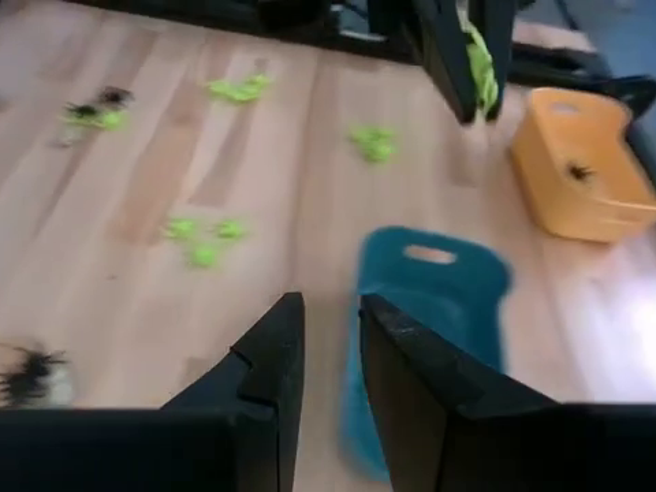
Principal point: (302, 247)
Using the camera axes x right, y forward, z up, what are the x, y, z coordinates of the black spider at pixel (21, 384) in centimeters?
(-16.2, 25.7, -8.3)

